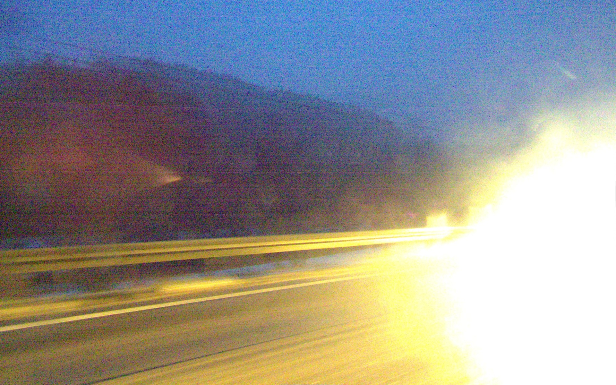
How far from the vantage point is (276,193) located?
128ft

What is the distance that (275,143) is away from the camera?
37796mm

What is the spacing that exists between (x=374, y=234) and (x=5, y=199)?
58731 mm

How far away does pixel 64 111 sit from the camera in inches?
859

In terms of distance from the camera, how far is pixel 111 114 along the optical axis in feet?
75.4

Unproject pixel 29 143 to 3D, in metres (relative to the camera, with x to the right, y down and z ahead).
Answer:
(-22.51, -3.95, 25.26)

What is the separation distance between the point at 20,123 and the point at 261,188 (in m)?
21.2

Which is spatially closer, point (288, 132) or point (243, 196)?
point (243, 196)

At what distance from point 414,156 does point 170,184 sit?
4909 cm

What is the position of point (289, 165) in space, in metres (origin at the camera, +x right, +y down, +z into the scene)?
(-2.52, -3.35, 37.57)

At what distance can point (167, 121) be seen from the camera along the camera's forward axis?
21.5 metres

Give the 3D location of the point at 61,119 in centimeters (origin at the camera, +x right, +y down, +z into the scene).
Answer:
(-1950, -568, 2473)

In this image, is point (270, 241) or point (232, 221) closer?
point (270, 241)

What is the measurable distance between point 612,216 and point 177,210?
29691 millimetres

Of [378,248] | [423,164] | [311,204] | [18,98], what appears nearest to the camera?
[378,248]

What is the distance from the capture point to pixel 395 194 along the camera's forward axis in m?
54.3

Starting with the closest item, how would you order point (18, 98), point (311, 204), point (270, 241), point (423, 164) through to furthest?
point (270, 241), point (18, 98), point (311, 204), point (423, 164)

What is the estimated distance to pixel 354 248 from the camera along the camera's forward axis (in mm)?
6566

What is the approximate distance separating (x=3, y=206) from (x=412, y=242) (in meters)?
52.1

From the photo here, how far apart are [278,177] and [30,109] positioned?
21423mm

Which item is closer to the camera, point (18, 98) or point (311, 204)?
point (18, 98)

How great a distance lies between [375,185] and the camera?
53980 mm

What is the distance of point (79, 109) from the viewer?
21.8 meters
